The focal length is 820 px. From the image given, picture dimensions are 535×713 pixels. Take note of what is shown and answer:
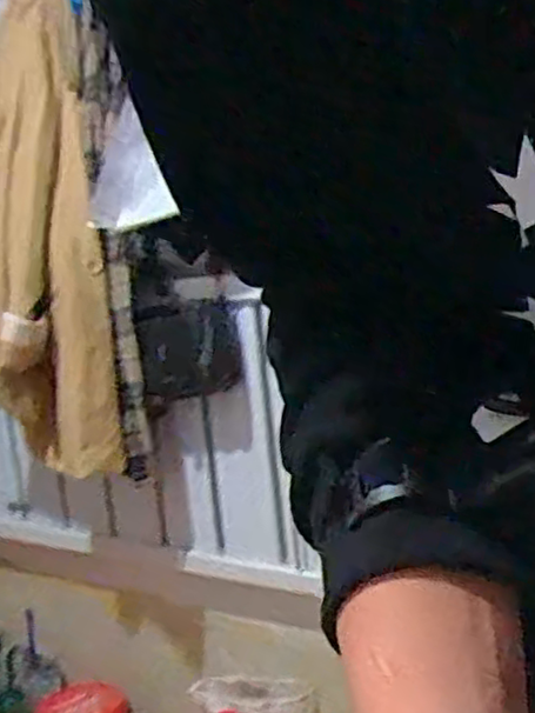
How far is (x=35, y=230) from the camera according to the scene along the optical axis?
1321 millimetres

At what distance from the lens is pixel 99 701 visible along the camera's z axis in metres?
1.90

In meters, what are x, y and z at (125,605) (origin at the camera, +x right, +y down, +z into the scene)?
(-0.342, 0.597, 1.949)

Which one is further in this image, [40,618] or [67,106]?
[40,618]

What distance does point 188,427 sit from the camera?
58.83 inches

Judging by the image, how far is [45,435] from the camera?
144.2cm

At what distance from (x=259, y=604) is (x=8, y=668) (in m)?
0.86

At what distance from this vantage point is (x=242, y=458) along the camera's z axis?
142.0 centimetres

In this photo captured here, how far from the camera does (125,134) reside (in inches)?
52.23

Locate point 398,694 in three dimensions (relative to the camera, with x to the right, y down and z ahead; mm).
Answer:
(41, 106, 254)

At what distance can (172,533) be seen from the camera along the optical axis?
1.58 metres

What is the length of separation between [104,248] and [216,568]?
0.65m

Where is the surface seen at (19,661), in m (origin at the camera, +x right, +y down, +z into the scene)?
(-0.660, 0.811, 2.152)

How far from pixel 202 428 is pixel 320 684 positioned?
560 mm

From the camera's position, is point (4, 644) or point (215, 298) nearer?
point (215, 298)

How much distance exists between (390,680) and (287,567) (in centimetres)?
120.2

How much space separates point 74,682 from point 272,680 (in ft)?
2.05

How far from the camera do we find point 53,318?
1.31 metres

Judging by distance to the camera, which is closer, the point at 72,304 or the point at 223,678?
the point at 72,304

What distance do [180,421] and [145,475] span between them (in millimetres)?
122

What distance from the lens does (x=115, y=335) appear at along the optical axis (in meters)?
1.36

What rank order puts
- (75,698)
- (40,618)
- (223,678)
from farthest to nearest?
(40,618)
(75,698)
(223,678)

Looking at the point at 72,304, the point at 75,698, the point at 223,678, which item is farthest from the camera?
the point at 75,698
